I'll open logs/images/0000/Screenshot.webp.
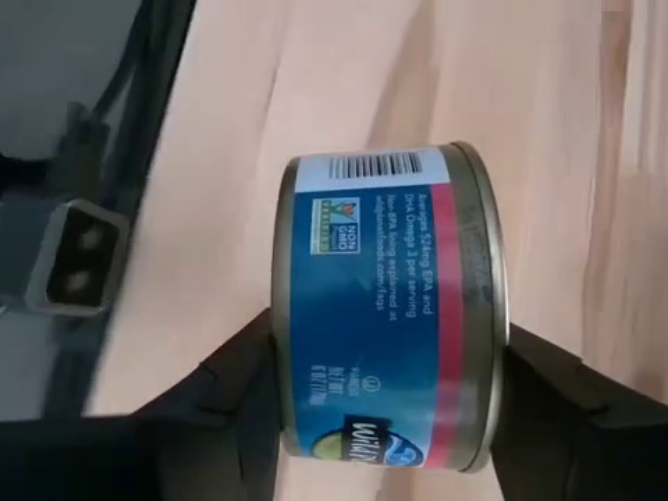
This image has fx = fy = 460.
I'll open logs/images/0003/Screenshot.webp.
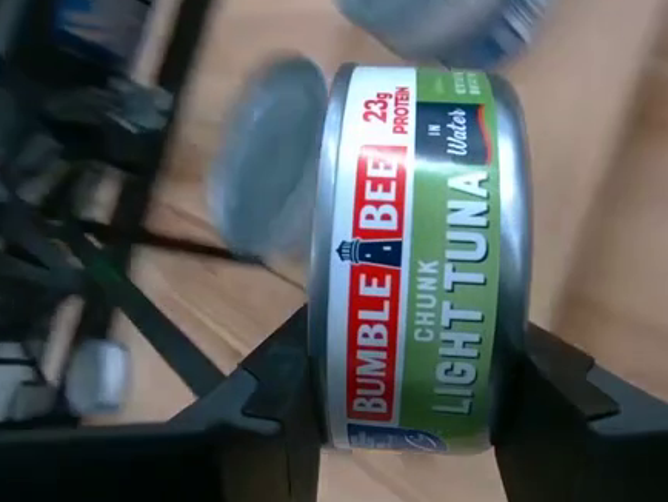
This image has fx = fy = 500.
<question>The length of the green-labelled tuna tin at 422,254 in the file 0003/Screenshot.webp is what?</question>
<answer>6.9 cm</answer>
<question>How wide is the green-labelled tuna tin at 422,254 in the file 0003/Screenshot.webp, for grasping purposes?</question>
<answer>3.4 cm</answer>
